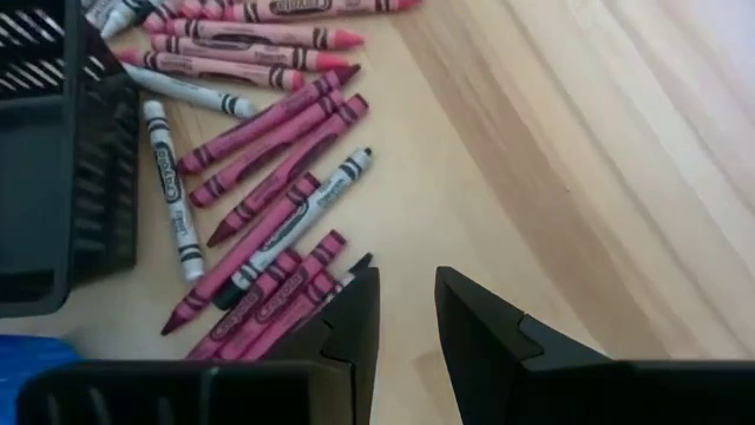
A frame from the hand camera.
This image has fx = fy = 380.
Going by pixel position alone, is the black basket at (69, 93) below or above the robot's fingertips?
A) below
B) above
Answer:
B
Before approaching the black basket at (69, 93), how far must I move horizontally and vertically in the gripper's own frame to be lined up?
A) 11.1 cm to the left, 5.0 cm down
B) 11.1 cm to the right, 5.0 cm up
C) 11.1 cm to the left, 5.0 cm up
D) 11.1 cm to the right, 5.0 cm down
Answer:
C
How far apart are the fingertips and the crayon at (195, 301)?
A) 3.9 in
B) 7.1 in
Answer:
A
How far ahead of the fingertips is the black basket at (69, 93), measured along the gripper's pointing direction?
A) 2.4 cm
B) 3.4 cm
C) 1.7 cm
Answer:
B
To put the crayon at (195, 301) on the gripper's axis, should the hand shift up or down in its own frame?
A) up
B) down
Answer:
B
